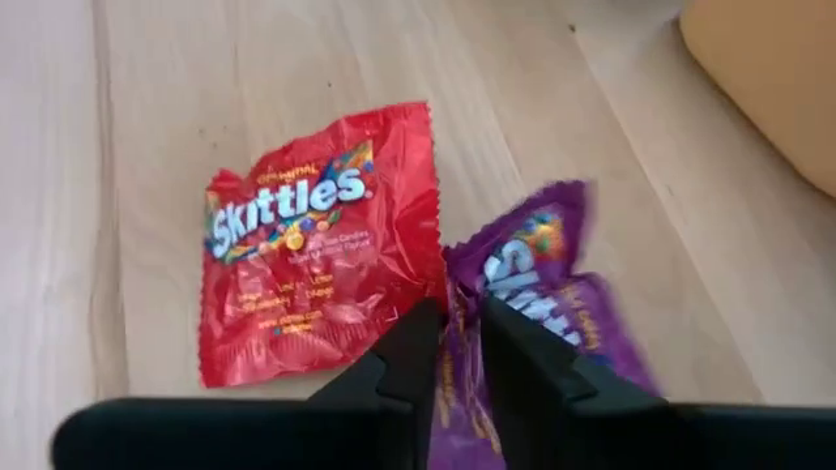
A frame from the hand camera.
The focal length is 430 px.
Reading the image from left to right, which do you come to first, the purple candy packet at (512, 263) or the red candy packet at (323, 261)?
the red candy packet
If this image were projected onto a thin translucent screen, which side of the purple candy packet at (512, 263) would the red candy packet at (323, 261) seem to be on, left or right, to someone standing beside the projector?
left
